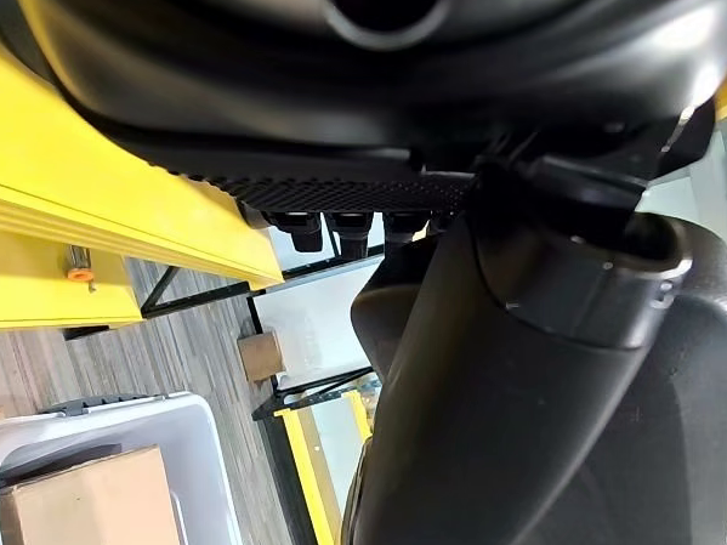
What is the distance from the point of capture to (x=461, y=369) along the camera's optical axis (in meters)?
0.068

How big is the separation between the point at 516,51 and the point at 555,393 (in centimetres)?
5.4

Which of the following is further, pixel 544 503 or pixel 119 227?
pixel 119 227

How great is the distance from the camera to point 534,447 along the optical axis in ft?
0.224

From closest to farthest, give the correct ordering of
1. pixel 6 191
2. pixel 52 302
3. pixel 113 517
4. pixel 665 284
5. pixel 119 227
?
pixel 665 284 < pixel 6 191 < pixel 119 227 < pixel 113 517 < pixel 52 302

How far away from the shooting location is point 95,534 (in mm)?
433

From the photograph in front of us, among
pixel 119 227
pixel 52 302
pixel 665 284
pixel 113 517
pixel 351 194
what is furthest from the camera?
pixel 52 302

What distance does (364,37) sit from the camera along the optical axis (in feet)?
0.147

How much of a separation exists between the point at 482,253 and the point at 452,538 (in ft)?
0.228

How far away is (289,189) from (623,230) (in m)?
0.062

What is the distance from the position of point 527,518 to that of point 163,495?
64.9 centimetres

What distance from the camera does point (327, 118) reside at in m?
0.053

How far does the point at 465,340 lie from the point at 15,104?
0.382 metres

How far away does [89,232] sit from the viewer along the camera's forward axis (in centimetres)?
35.0

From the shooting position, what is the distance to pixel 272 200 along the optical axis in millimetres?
88

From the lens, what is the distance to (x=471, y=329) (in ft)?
0.214

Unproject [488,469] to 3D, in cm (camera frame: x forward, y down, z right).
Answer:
(7.3, 4.1, 2.6)

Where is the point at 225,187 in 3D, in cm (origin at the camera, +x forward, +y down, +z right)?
(7.6, -1.7, -2.8)

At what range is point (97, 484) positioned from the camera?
1.502 ft

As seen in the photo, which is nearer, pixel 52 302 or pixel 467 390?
pixel 467 390

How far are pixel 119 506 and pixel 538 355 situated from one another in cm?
61.4

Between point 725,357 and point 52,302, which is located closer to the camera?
point 725,357

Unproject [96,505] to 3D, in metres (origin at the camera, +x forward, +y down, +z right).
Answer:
(0.446, 0.284, -0.325)
